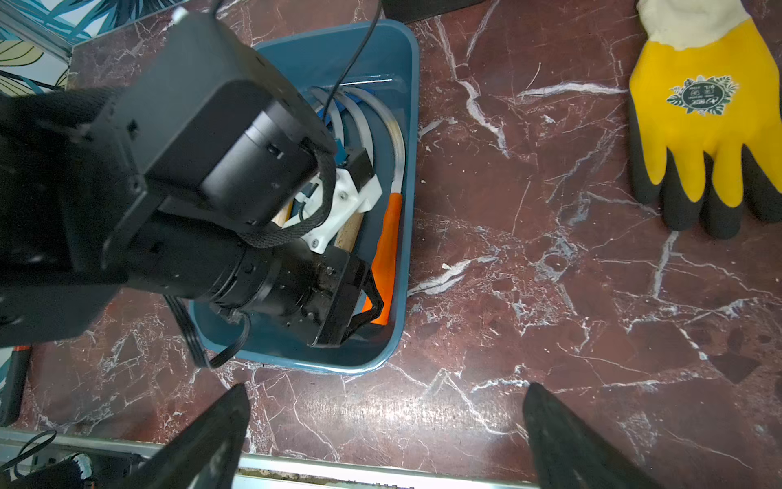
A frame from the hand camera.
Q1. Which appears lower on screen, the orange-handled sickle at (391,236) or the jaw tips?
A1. In the picture, the jaw tips appear lower than the orange-handled sickle at (391,236).

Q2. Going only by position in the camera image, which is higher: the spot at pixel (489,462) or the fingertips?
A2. In the camera image, the fingertips appear higher than the spot at pixel (489,462).

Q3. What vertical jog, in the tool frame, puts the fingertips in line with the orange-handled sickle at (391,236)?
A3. Move 0.052 m down.

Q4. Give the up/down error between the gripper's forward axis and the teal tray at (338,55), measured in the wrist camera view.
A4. Roughly 0.128 m up.

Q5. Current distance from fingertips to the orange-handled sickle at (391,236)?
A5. It measures 0.234 m.

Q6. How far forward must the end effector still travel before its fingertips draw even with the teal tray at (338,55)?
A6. 0.353 m.

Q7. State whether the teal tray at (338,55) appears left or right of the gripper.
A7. Left, as far as I can tell.

